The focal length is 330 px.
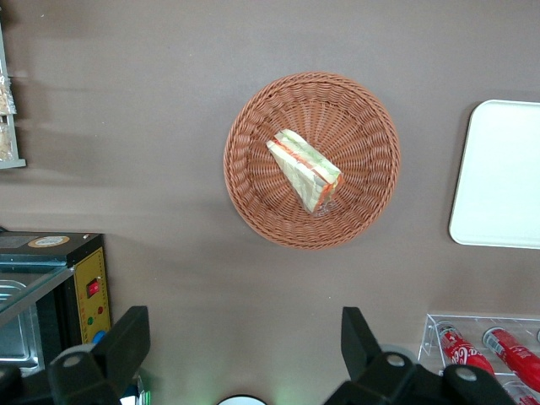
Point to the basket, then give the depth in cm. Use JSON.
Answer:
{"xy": [372, 119], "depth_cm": 54.1}

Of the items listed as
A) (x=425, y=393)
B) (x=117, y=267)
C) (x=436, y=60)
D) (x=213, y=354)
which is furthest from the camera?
(x=213, y=354)

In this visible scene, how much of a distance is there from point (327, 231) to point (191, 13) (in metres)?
0.436

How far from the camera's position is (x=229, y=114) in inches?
22.64

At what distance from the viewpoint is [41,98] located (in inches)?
22.40

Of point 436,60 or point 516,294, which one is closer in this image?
point 436,60

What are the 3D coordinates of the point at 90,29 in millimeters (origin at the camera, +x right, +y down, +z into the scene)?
(-305, -298, 545)

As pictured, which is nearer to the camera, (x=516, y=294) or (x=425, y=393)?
(x=425, y=393)

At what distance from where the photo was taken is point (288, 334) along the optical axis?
668mm

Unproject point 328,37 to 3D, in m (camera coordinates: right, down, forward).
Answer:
(0.095, -0.285, 0.548)

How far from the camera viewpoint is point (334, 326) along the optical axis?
66.4 centimetres

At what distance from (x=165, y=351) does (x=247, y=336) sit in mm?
174

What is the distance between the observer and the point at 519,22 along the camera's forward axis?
0.544m

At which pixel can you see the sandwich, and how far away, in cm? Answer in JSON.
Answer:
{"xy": [304, 170], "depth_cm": 48.9}

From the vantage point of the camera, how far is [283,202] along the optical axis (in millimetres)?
596

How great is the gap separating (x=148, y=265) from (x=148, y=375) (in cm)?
24.9

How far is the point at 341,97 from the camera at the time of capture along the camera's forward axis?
0.539 m

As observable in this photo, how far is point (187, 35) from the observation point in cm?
54.8

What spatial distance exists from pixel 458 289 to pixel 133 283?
2.112ft
